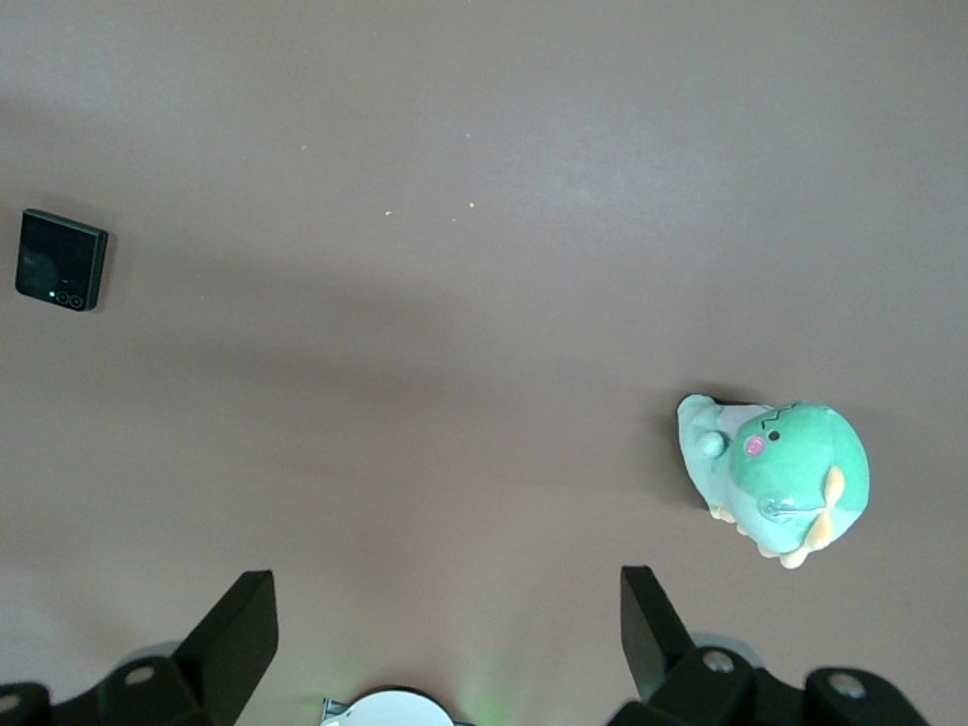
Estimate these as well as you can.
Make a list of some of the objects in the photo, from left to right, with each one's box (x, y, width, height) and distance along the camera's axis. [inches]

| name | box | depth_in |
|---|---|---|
| black square device | [15, 210, 94, 102] | 22.3 |
| green plush toy | [678, 395, 192, 174] | 17.3 |

